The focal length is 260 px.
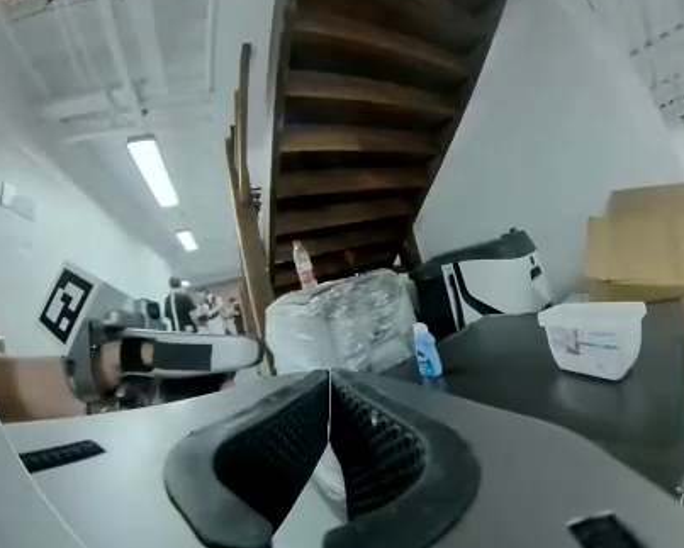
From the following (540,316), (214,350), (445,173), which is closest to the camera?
(214,350)

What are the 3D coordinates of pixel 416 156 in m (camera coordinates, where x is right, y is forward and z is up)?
(0.519, 1.609, 0.792)

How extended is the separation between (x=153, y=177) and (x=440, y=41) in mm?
2250

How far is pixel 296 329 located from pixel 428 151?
139.2 centimetres

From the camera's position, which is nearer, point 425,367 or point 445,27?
point 425,367

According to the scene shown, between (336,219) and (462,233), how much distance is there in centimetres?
89.2

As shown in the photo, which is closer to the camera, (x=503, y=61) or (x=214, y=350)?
(x=214, y=350)

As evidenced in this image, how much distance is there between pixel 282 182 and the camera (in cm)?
132.9

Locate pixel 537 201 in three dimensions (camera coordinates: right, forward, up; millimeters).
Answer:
(1111, 1224, 387)

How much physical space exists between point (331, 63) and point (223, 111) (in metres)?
0.85

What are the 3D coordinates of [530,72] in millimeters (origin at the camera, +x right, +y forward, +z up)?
(1071, 983, 1082)

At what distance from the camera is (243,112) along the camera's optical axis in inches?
48.52

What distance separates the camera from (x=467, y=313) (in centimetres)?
124.5

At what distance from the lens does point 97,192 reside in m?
1.66

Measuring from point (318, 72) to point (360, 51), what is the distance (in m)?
0.22

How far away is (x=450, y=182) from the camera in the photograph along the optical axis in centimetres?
166.4

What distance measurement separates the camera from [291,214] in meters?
1.58

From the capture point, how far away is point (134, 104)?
3.261 ft

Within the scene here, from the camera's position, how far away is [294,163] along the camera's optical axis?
131.4cm

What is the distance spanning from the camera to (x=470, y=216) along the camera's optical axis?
1616mm

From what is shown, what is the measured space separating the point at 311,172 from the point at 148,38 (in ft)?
3.57

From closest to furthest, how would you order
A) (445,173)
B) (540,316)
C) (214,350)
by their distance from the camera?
(214,350)
(540,316)
(445,173)
